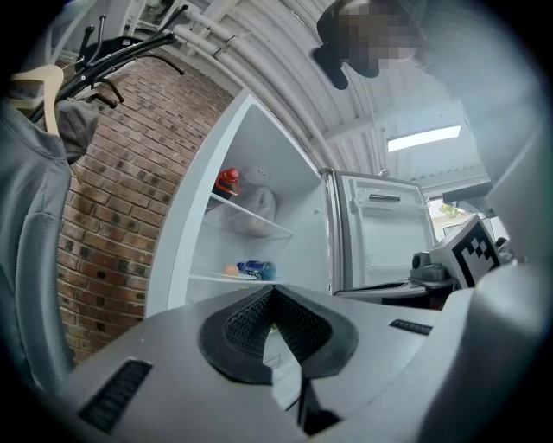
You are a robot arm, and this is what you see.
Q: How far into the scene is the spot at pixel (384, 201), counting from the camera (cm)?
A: Approximately 38.5 centimeters
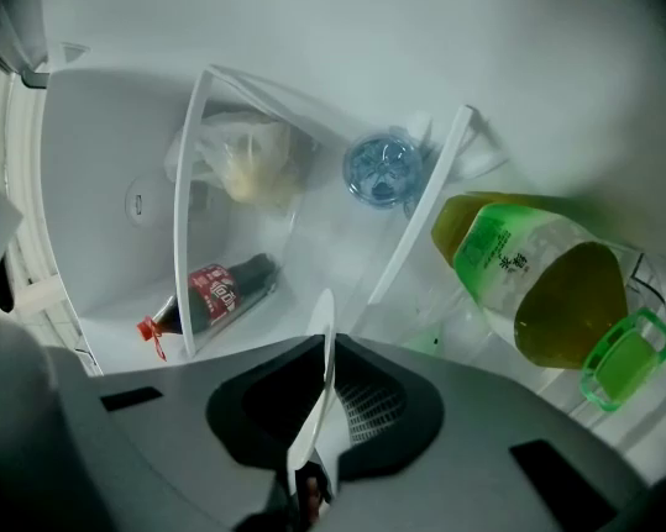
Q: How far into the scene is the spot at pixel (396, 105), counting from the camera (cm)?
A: Approximately 9.9 centimeters
